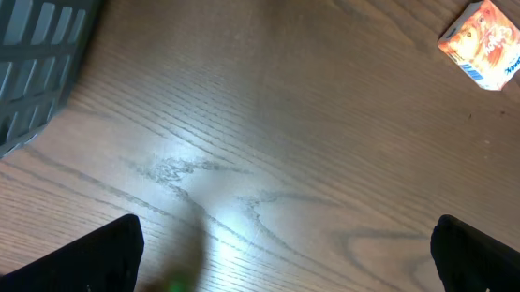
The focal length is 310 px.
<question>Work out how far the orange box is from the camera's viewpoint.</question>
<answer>Approximately 11.0 inches</answer>
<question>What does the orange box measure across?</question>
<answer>Approximately 2.9 inches</answer>
